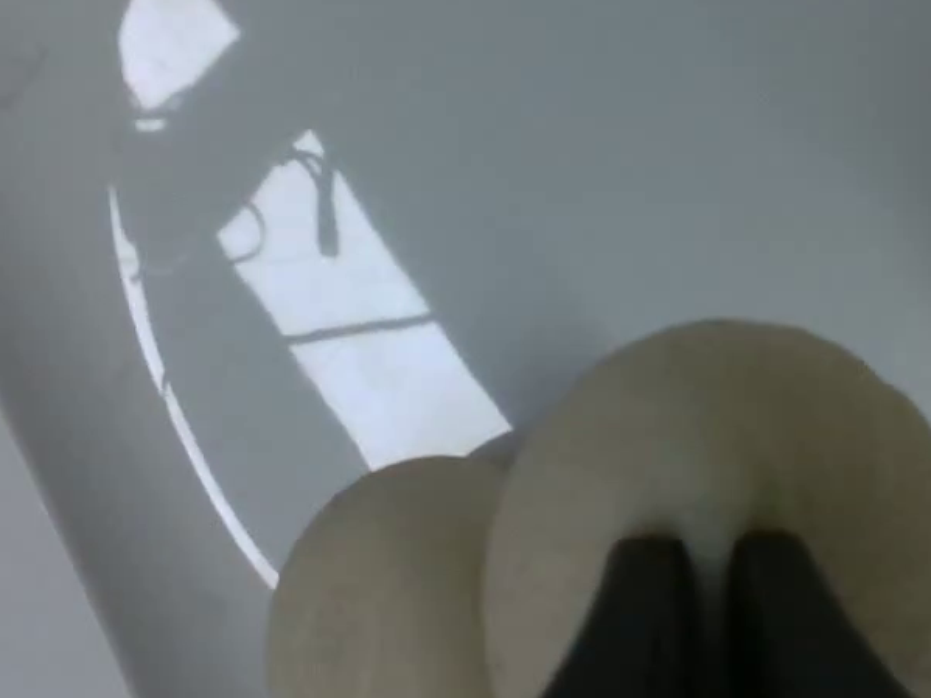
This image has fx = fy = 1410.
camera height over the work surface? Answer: 198 millimeters
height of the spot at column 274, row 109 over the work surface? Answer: 0 millimeters
